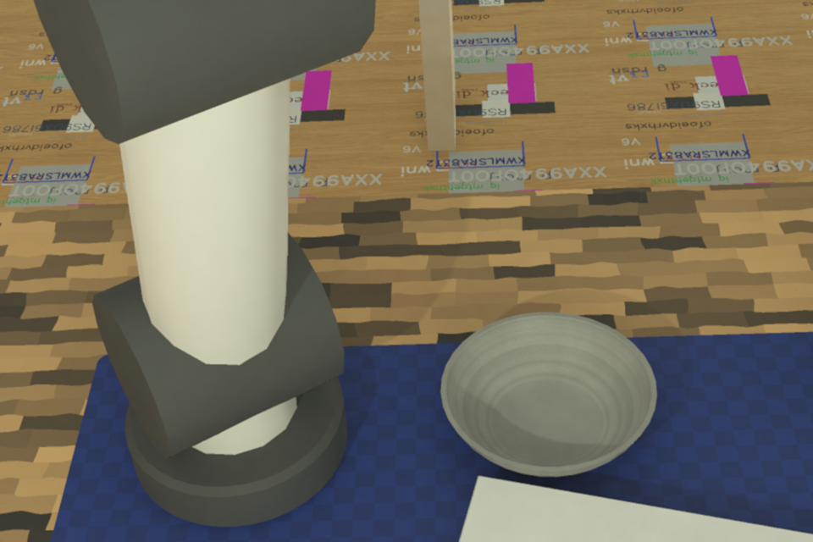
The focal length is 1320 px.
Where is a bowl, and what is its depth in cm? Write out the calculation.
Position in the image: (549, 393)
Endpoints: (441, 394), (656, 394)
Apparent size = 656 - 441 = 215 px
Real size ~ 12.4 cm
Distance = focal length * real size / apparent size = 1320 * 12.4 / 215 = 76.1 cm
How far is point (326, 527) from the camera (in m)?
0.748
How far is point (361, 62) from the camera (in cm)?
237.9
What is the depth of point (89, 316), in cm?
89.0
